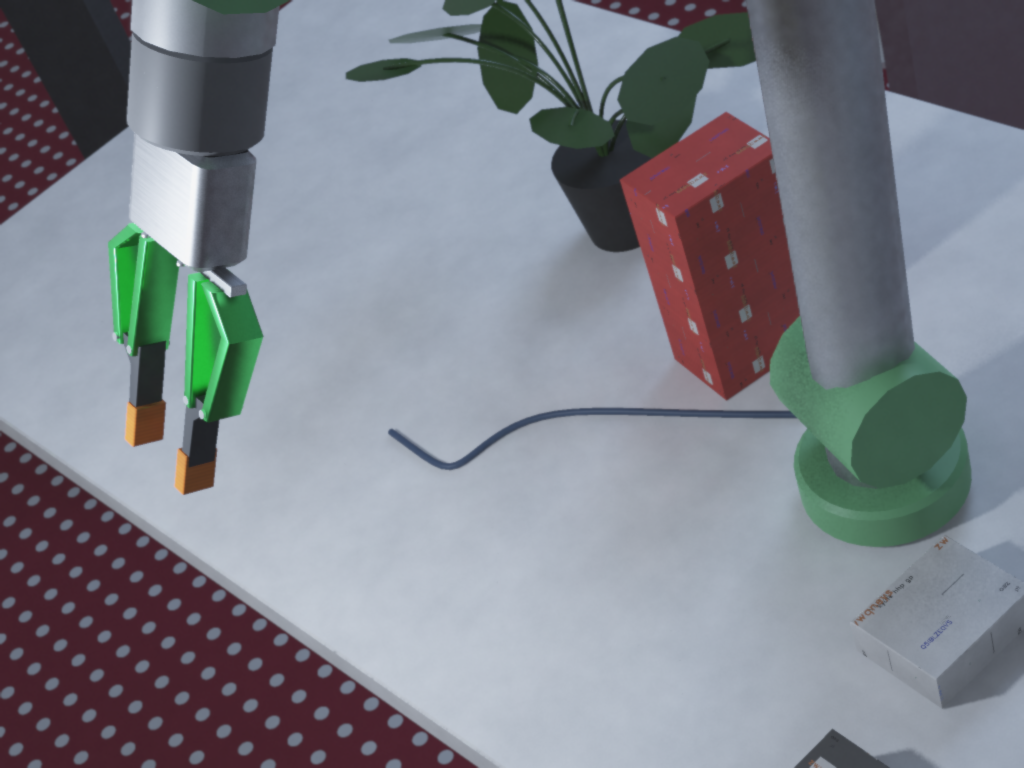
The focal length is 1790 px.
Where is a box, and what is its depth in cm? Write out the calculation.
Position in the image: (716, 251)
Opposite edges: (687, 136), (760, 376)
Size in pixels = sqrt((760 - 687)**2 + (376 - 136)**2) = 251 px
Physical size ~ 19.0 cm
Depth = focal length * physical size / size in pixels = 1790 * 19.0 / 251 = 135.5 cm
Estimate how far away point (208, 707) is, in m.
2.519
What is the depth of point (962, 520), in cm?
118.2
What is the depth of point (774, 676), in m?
1.137
